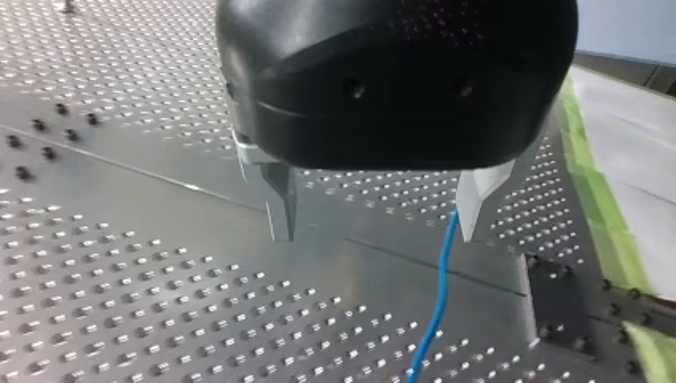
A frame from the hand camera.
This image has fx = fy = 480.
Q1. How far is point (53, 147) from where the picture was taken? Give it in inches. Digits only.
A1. 16.0

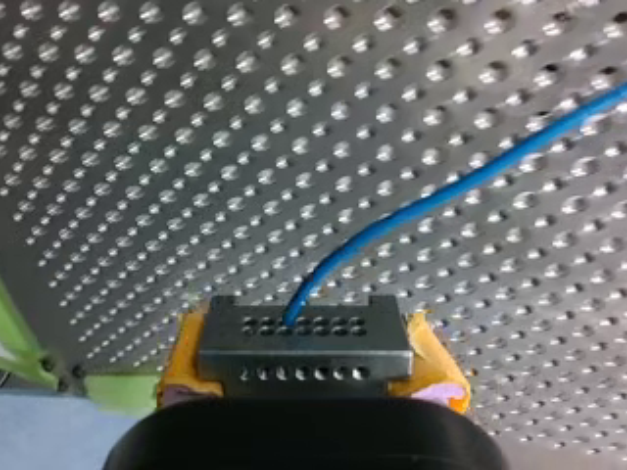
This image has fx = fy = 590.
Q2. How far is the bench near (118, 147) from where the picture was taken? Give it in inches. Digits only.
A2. 12.0

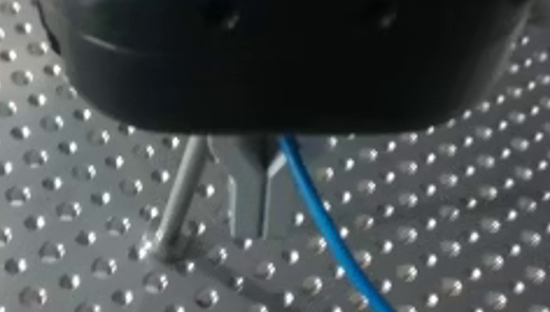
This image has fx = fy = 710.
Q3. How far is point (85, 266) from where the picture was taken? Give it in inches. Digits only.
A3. 10.1

